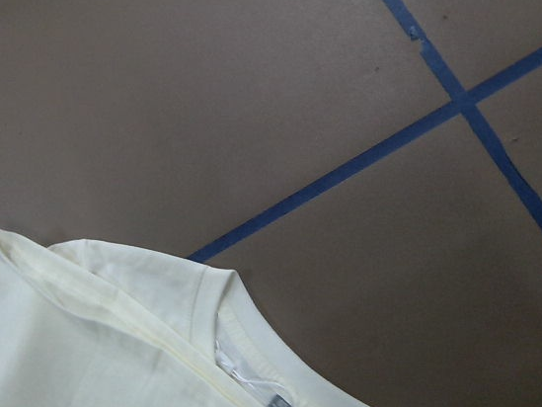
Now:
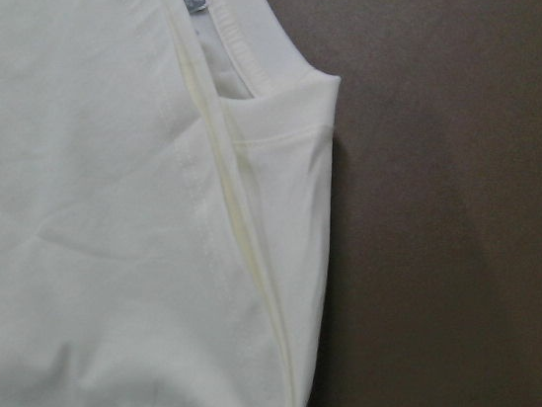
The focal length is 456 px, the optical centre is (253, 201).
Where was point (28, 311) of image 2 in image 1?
out of view
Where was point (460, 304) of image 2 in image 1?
out of view
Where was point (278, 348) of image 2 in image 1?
out of view
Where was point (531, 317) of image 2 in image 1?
out of view
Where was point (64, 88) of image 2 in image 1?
out of view
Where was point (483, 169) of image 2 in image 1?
out of view
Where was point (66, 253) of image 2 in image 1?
out of view
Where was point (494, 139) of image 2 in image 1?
out of view
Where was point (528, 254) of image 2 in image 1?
out of view
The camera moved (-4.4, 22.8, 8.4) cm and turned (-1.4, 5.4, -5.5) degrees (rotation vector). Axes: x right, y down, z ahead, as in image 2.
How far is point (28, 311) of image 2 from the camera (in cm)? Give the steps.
Match in image 1: out of view, so can't triangulate
Estimated depth ≈ 23.3 cm
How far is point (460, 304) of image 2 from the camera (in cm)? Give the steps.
Match in image 1: out of view, so can't triangulate
Estimated depth ≈ 19.3 cm
